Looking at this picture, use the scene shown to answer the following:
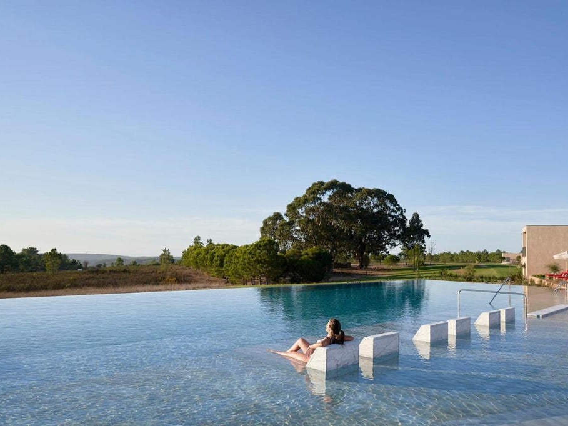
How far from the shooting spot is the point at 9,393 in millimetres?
6640

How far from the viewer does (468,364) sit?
7.93 metres

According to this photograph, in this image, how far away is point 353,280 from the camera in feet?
112

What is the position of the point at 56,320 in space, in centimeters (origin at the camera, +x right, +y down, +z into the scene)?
(-672, 319, 1362)

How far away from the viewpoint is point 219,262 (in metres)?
38.2

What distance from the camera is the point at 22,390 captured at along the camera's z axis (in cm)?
683

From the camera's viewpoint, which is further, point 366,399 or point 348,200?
point 348,200

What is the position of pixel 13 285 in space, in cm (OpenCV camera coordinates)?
(-1801, 486, 3073)

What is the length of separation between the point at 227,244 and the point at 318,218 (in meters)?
9.50

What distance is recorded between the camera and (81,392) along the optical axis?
6.56m

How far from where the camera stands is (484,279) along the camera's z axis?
91.6ft

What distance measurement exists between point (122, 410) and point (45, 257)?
158 ft

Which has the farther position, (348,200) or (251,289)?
(348,200)

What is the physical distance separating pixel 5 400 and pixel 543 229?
3430 cm

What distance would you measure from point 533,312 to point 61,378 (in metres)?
13.0

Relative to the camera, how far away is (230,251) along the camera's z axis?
118 feet

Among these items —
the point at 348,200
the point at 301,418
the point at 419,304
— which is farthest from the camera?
the point at 348,200

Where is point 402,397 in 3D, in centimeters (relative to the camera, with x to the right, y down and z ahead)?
(164, 255, 621)

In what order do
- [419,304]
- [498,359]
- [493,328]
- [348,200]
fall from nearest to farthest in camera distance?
[498,359] → [493,328] → [419,304] → [348,200]

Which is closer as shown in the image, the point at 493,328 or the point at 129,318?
the point at 493,328

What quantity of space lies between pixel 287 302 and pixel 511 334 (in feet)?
29.9

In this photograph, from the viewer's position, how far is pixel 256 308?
53.0ft

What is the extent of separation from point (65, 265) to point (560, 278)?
185ft
